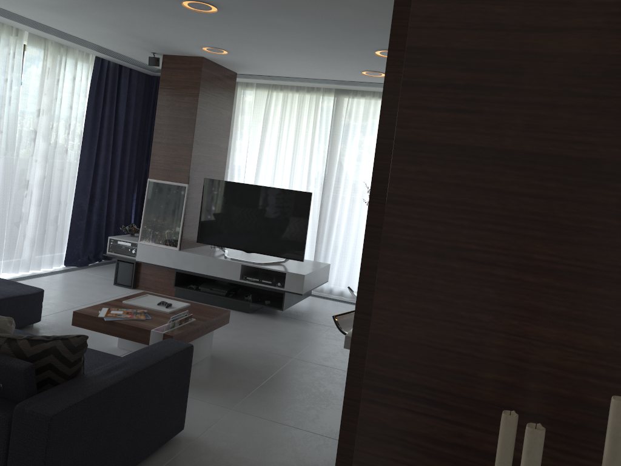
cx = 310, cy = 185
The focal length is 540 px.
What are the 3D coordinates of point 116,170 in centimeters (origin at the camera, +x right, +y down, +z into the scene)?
(-254, -19, 700)

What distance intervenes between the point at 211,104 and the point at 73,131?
175 cm

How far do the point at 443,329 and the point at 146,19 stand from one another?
4.24 meters

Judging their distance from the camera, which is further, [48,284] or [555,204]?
[48,284]

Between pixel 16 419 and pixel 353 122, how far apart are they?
203 inches

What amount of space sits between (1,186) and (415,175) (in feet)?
19.0

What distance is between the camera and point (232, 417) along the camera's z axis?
10.3ft

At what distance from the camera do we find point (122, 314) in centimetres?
371

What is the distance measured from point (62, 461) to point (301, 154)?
5.14 meters

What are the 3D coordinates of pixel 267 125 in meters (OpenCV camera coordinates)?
(-0.56, -0.78, 6.98)

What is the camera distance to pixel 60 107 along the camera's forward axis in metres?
6.04

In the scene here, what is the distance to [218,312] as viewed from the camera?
13.4ft

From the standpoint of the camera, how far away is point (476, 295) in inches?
26.8

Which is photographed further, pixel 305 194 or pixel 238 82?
pixel 238 82

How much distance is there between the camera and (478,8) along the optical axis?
686 mm

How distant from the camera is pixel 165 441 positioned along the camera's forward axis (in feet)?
8.88

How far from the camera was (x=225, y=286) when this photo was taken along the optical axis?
220 inches

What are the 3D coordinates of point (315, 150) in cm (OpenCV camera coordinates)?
(7, -44, 681)

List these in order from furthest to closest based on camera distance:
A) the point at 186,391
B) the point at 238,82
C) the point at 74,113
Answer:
the point at 238,82
the point at 74,113
the point at 186,391

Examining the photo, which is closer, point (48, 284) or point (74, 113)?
point (48, 284)

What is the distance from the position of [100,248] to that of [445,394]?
6889 mm

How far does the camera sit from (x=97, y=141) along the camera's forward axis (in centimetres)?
670

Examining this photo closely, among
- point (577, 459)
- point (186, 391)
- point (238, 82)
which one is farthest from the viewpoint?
point (238, 82)
